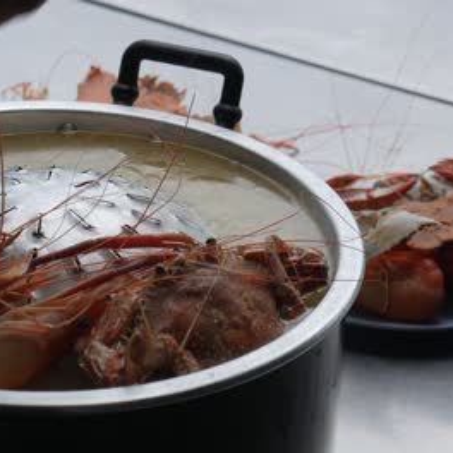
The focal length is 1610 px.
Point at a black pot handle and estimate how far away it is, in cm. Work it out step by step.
Position in the image: (182, 59)
Endpoints: (122, 62), (241, 88)
Size in the image = sqrt((241 - 122)^2 + (88 - 62)^2) = 122 px
Physical size: about 6.9 cm
Depth = focal length * physical size / size in the image = 1610 * 6.9 / 122 = 91.1 cm
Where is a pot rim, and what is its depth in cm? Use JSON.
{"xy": [108, 395], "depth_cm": 66.8}
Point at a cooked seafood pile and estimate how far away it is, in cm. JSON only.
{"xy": [57, 299], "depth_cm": 75.1}
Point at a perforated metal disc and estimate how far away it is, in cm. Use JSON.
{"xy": [31, 205], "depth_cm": 82.3}
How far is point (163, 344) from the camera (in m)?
0.707
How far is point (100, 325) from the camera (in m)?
0.733
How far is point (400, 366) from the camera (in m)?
0.991
